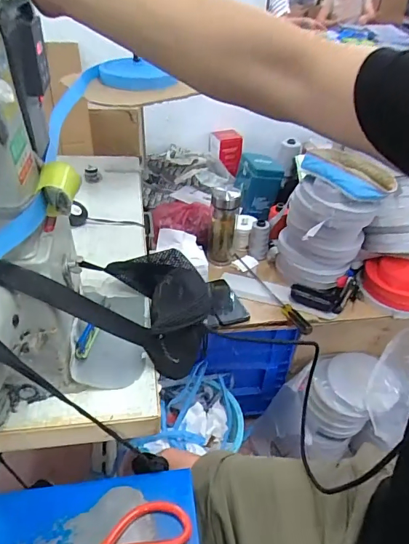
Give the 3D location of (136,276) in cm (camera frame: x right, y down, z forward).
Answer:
(-10.6, 0.7, 64.2)

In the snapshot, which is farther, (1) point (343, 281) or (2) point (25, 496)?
(1) point (343, 281)

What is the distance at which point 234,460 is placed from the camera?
0.617 metres

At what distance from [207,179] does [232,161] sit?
11.4cm

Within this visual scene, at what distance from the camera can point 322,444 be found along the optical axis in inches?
43.11

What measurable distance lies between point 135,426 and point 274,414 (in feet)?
2.620

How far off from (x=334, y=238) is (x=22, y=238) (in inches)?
30.08

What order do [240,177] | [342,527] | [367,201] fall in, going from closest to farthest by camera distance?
[342,527] < [367,201] < [240,177]

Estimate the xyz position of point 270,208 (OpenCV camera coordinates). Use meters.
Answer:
(0.201, -0.195, 1.253)

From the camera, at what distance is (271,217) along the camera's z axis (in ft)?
4.021

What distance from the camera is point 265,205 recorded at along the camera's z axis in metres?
1.251

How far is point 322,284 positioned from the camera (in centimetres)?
108.4

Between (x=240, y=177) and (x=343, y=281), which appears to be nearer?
(x=343, y=281)

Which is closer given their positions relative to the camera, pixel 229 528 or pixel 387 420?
pixel 229 528

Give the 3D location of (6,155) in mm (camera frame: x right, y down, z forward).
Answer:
(-178, -105, 368)

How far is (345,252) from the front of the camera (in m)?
1.027

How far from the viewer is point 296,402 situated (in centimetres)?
112.4

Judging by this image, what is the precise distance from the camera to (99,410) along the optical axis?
47.8 cm

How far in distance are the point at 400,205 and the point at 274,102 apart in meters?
0.764

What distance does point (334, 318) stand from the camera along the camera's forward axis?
101.4 cm

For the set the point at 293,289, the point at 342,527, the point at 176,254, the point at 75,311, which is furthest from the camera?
the point at 293,289

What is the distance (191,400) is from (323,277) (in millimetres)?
471

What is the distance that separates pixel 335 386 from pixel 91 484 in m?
0.771
